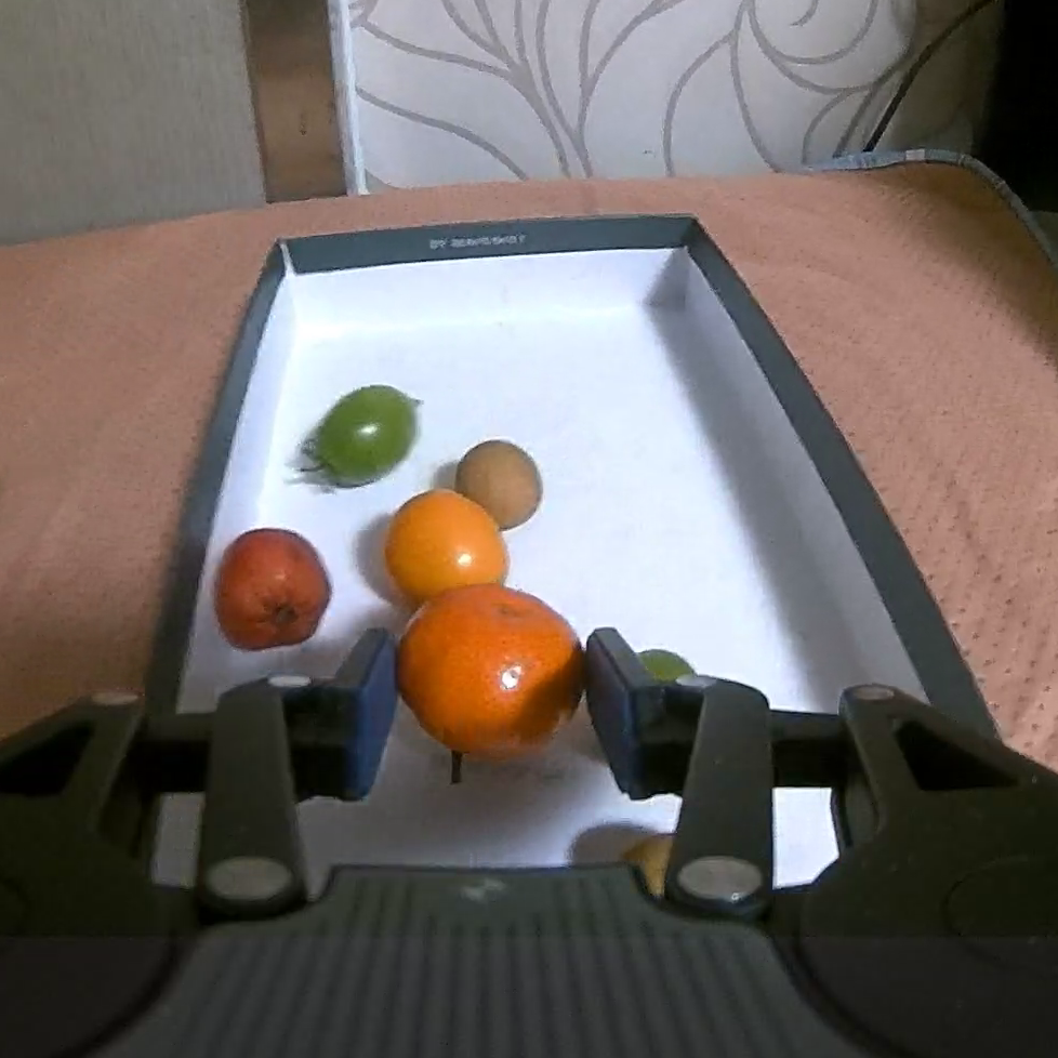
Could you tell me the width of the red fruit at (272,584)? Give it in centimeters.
It's about 3 centimeters across.
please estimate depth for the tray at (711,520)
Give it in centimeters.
24 centimeters.
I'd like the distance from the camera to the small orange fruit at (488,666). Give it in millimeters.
About 132 millimeters from the camera.
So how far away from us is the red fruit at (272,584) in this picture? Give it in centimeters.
Looks like 19 centimeters.
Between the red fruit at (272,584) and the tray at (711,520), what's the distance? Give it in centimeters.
Somewhere around 13 centimeters.
